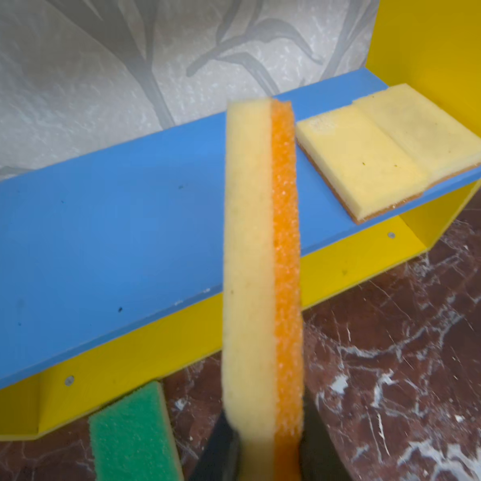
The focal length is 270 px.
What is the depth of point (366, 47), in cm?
42.8
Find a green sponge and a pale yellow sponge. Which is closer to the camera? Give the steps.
Green sponge: at (131, 431), depth ≈ 26.6 cm
Pale yellow sponge: at (374, 176), depth ≈ 22.6 cm
Comparison: 22.6 < 26.6
Closer to the camera: pale yellow sponge
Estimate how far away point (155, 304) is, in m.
0.200
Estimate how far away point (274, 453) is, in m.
0.065
